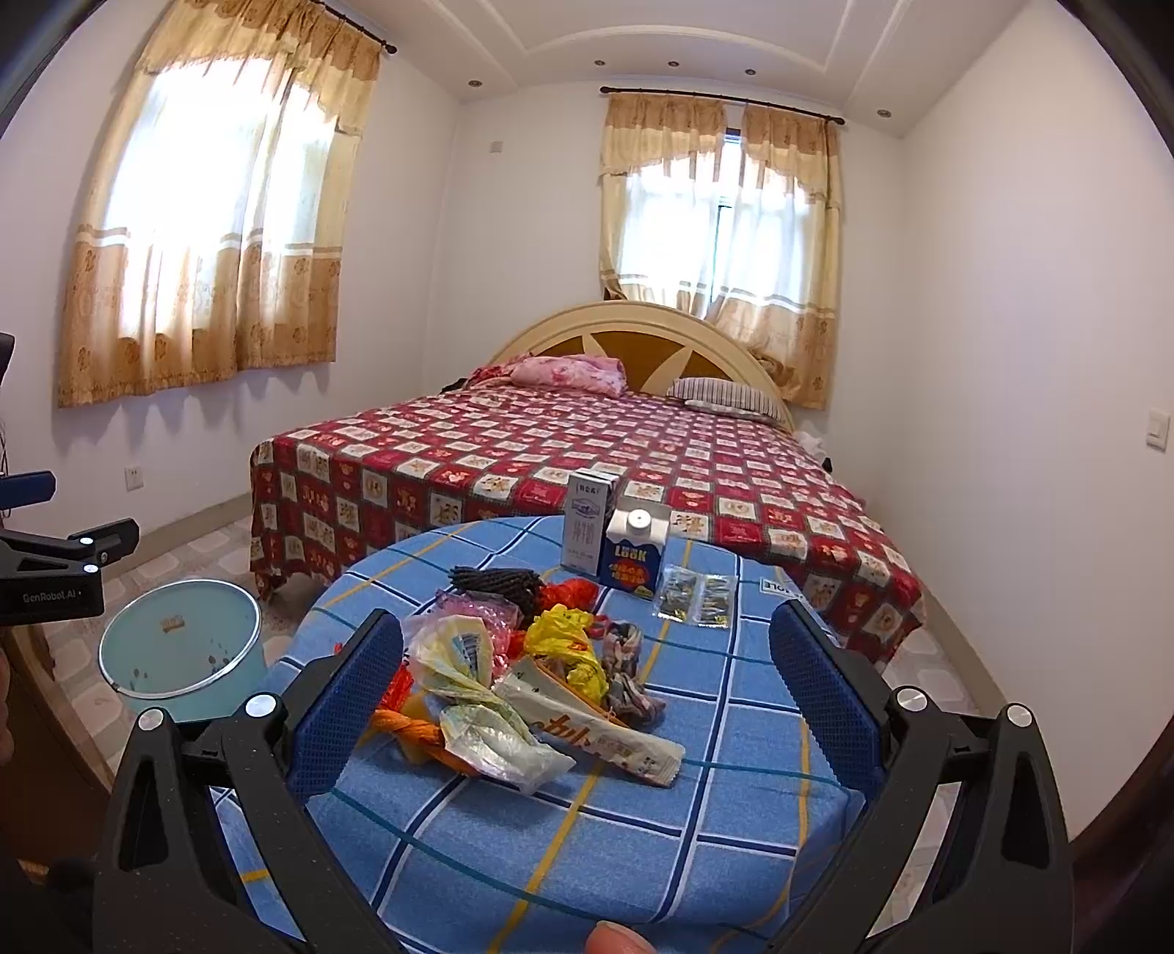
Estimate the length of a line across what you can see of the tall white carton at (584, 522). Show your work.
Actual span ≈ 5.8 cm
Opposite edges: (564, 519), (607, 527)
Apparent span = √((607 − 564)² + (527 − 519)²) = 44 px
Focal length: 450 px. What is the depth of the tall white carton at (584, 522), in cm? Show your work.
Depth = focal length × actual span ÷ apparent span = 450 × 5.8 ÷ 44 = 59.3 cm
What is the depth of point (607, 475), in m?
0.58
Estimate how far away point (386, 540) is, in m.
1.01
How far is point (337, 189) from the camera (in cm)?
174.8
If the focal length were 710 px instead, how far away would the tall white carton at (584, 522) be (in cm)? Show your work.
Depth = focal length × actual span ÷ apparent span = 710 × 5.8 ÷ 44 = 93.6 cm
